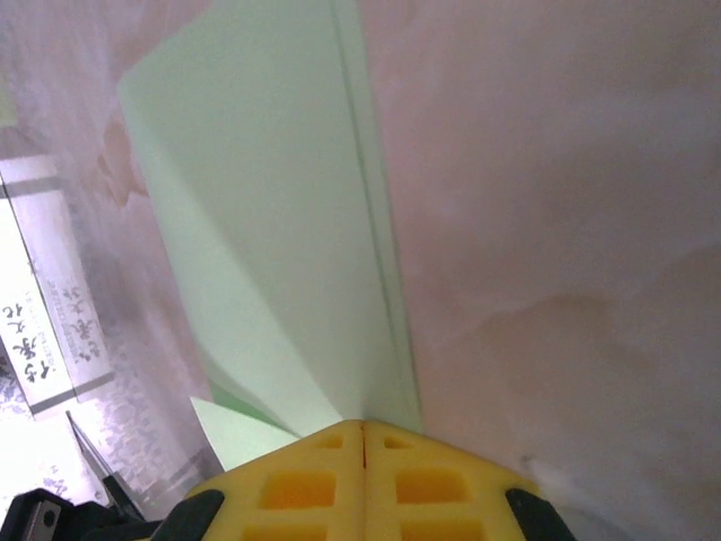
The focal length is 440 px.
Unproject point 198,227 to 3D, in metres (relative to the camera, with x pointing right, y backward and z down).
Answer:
(-0.044, -0.121, -0.013)

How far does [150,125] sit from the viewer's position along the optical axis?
0.124 metres

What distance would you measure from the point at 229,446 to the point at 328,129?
129mm

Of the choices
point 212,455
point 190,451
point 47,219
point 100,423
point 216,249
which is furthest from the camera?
point 100,423

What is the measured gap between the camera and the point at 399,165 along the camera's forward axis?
0.066 meters

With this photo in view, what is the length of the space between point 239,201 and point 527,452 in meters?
0.077

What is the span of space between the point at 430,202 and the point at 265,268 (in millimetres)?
51

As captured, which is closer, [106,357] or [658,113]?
[658,113]

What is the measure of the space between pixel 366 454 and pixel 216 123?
76 mm

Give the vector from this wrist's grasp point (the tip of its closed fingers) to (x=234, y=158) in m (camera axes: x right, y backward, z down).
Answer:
(-0.028, -0.004, -0.061)

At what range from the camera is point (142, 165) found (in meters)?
0.137

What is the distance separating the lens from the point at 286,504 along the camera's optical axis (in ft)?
0.236

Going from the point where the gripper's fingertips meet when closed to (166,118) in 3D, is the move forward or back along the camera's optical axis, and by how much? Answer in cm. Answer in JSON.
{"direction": "forward", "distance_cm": 2.2}

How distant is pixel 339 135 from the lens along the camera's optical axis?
0.073 meters

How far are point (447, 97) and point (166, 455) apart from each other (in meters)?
0.259

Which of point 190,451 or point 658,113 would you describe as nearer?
point 658,113

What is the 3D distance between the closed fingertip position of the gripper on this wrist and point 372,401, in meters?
0.011

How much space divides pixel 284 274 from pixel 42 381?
0.477m

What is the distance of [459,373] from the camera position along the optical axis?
2.77 inches

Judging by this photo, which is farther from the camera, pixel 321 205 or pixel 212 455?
pixel 212 455

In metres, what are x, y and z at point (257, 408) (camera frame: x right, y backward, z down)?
(-0.030, -0.130, 0.039)

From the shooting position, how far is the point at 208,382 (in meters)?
0.155

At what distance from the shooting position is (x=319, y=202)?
0.081 metres

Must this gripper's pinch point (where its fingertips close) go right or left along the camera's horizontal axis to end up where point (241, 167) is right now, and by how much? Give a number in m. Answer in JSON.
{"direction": "left", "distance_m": 0.027}

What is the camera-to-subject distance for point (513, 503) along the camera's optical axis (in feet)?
0.197

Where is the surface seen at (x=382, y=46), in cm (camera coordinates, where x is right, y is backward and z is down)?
(0.3, -6.1, -3.2)

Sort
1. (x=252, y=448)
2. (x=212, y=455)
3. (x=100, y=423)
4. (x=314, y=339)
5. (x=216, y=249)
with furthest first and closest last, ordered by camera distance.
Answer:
(x=100, y=423) → (x=212, y=455) → (x=252, y=448) → (x=216, y=249) → (x=314, y=339)
